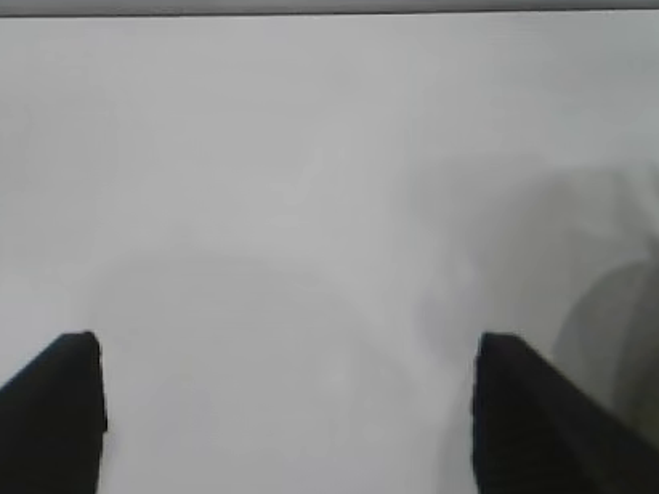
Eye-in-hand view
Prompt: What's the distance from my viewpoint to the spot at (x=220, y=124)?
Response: That's 0.308 m.

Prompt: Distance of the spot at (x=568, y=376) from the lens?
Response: Somewhere near 0.360 m.

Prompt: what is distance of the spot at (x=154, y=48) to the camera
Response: Depth: 0.305 m.

